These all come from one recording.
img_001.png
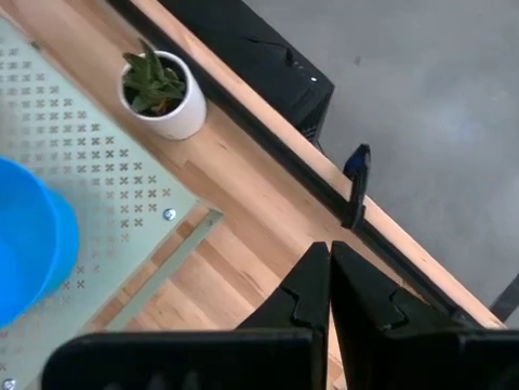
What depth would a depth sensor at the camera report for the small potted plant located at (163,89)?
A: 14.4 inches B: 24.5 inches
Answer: A: 14.4 inches
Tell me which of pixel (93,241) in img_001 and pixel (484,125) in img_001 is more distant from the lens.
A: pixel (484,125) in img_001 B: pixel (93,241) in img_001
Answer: A: pixel (484,125) in img_001
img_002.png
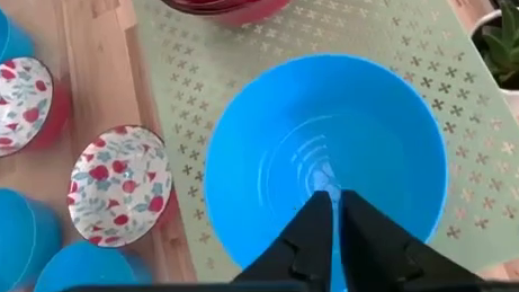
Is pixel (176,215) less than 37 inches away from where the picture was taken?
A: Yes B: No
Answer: A: Yes
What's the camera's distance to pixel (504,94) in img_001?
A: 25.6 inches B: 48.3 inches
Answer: B: 48.3 inches
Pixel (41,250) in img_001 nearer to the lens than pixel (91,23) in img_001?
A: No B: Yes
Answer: B: Yes
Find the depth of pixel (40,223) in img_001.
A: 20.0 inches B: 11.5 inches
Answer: B: 11.5 inches
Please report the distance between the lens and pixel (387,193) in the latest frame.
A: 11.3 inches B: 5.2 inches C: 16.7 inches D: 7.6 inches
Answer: D: 7.6 inches
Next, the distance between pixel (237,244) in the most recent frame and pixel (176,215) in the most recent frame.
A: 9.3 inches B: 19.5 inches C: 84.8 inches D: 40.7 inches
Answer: A: 9.3 inches
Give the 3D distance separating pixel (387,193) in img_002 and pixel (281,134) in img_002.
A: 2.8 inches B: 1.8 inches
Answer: A: 2.8 inches
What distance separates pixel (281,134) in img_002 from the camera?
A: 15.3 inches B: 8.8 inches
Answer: B: 8.8 inches
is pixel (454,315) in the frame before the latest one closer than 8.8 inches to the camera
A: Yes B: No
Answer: B: No
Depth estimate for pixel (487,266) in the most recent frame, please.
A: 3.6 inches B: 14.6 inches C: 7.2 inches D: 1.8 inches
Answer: C: 7.2 inches
